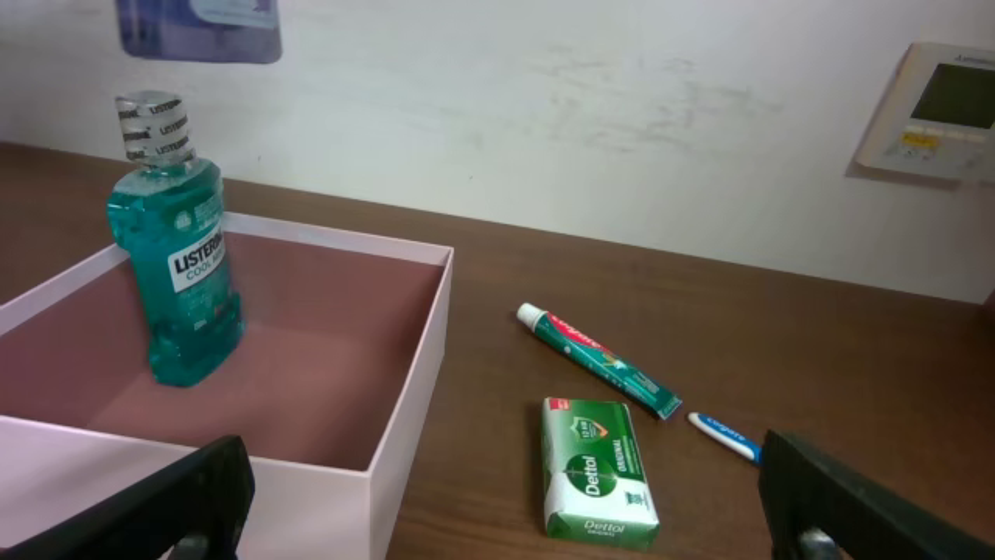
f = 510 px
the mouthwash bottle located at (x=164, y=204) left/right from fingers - Left by 17.6 centimeters
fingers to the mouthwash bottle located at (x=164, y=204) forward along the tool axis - 18.5 centimeters
